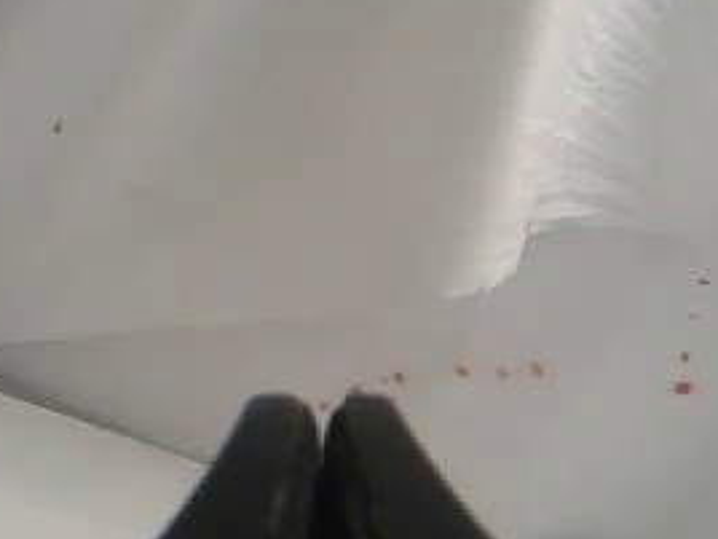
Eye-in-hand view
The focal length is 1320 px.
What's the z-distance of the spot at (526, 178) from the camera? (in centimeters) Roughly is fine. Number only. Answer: 69
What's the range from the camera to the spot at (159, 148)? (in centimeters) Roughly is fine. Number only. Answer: 80
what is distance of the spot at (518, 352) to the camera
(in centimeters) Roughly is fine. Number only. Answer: 76
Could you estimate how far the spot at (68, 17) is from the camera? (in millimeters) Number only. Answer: 798
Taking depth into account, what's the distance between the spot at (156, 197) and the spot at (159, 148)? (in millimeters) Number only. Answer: 31
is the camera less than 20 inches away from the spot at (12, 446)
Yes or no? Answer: no
